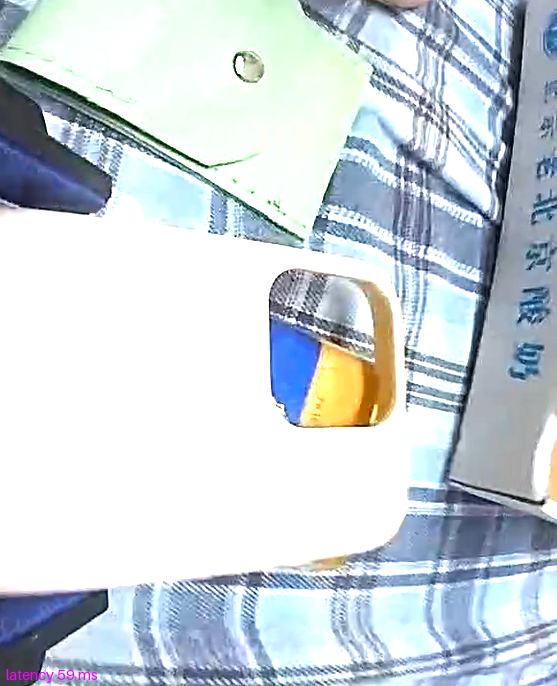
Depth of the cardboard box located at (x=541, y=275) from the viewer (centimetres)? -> 18.1
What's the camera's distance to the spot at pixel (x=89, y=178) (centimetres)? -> 10.2
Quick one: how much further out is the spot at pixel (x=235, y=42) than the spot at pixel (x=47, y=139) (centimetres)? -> 6.1
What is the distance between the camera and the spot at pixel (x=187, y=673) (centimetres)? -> 12.7
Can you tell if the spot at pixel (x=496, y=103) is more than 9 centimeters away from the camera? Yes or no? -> Yes
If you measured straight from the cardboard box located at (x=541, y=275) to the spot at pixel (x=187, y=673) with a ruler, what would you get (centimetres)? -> 16.0
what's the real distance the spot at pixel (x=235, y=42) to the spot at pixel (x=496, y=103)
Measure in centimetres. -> 11.9
